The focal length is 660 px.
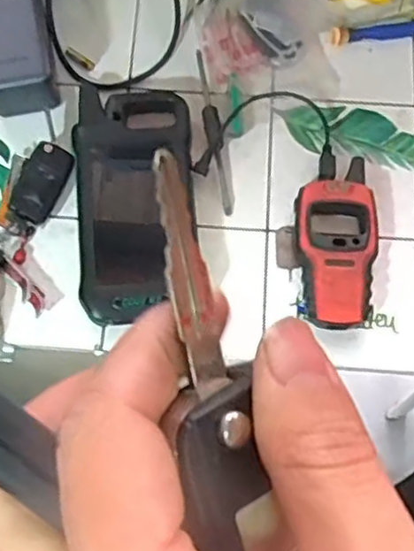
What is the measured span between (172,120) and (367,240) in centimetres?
17.4

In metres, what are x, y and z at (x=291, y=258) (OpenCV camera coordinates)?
(0.065, -0.013, 0.508)

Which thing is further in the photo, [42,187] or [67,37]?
[67,37]

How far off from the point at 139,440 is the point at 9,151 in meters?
0.46

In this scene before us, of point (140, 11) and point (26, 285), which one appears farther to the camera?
point (140, 11)

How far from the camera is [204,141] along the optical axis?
522 millimetres

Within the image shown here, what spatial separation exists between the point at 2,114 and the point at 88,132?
0.07 meters

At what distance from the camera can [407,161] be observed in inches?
21.03

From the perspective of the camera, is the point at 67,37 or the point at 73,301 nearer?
the point at 73,301

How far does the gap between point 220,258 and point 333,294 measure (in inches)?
3.52

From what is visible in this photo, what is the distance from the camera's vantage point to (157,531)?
0.10m

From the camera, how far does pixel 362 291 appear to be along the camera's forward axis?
47.7 cm

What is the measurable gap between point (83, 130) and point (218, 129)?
0.11 m

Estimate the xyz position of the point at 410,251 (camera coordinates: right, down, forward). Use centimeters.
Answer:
(15.5, -1.8, 50.9)

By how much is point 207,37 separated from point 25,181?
195 mm

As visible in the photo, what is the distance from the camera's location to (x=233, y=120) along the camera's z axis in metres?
0.53

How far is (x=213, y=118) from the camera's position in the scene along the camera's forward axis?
0.53 m

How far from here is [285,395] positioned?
11.3 cm

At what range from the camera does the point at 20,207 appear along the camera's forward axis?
1.614ft

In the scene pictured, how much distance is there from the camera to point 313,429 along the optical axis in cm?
10.8

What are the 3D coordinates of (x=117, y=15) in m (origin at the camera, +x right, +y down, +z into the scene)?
(-0.076, -0.221, 0.568)
